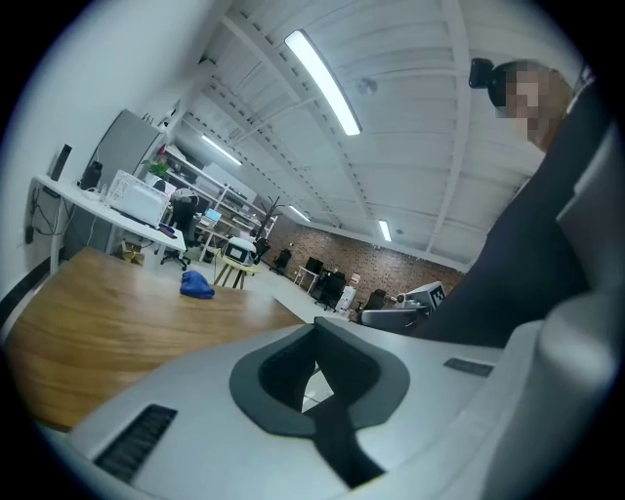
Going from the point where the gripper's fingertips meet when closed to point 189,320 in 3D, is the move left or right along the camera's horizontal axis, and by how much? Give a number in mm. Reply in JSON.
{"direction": "left", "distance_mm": 385}

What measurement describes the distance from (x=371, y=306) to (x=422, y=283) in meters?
1.780

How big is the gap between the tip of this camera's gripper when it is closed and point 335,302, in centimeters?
468.1

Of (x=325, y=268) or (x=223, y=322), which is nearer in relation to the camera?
(x=223, y=322)

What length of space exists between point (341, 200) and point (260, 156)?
248.9 cm

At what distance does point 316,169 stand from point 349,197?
111.0cm

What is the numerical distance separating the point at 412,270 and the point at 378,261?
3.701 ft

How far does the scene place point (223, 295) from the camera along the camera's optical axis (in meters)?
0.615

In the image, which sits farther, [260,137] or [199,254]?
[199,254]

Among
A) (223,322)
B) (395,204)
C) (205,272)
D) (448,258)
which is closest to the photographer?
(223,322)

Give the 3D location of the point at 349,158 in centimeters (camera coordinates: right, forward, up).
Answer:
(61.7, 235.7, 160.8)

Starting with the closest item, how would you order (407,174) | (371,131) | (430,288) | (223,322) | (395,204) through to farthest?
(430,288)
(223,322)
(371,131)
(407,174)
(395,204)

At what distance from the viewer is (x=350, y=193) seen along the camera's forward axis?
344.3 centimetres

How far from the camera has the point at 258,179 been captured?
434.8cm

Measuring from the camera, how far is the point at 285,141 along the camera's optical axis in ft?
8.276

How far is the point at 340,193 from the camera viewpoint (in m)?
3.647

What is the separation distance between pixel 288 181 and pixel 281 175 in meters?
0.273

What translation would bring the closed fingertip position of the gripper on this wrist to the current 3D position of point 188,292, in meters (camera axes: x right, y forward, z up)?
(-0.486, 0.340, -0.114)

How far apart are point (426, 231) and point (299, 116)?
375.7 cm

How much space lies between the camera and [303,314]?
298.0cm

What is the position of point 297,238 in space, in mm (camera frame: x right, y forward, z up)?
(-750, 6414, 434)

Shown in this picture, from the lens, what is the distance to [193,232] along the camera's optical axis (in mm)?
2015

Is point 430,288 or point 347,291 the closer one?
point 430,288

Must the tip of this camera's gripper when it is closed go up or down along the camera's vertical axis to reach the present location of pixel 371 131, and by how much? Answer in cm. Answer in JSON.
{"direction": "up", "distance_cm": 168.8}

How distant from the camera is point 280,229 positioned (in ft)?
23.120

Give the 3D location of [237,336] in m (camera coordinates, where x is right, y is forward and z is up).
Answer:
(-0.249, 0.406, -0.286)

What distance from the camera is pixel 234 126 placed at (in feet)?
8.020
